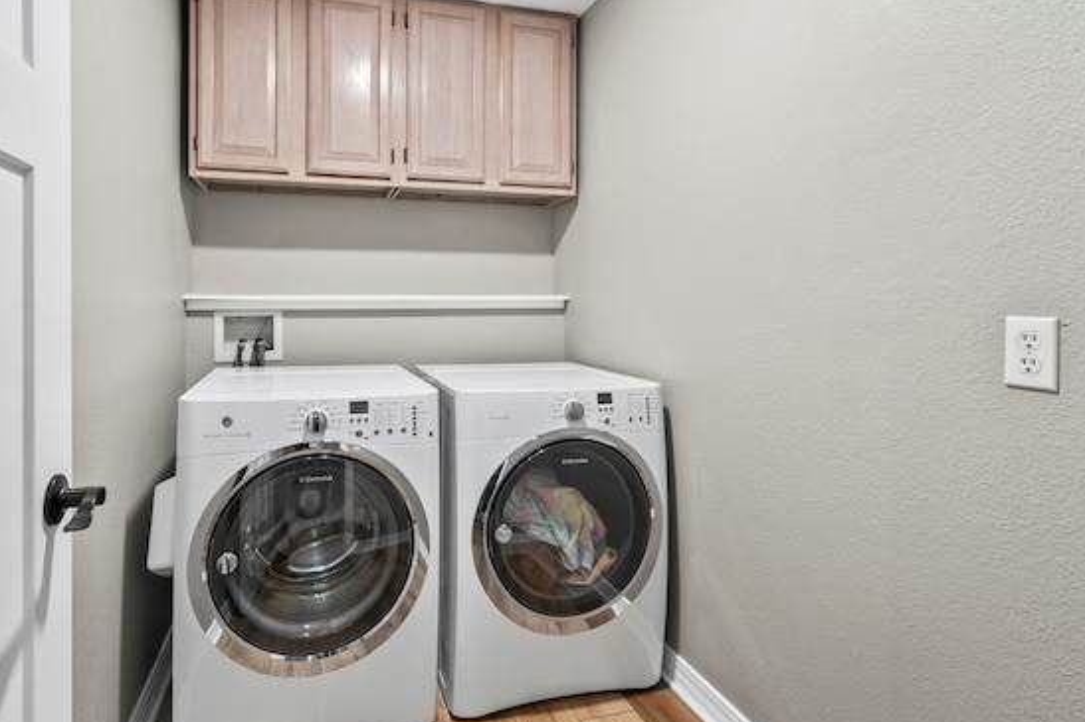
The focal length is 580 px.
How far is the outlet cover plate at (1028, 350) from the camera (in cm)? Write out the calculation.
Edges: (1032, 316), (1032, 391)
Real span ≈ 11.8 cm
Span in the image = 391 - 316 = 75 px
Depth = focal length · real span / span in the image = 580 · 11.8 / 75 = 91.3 cm
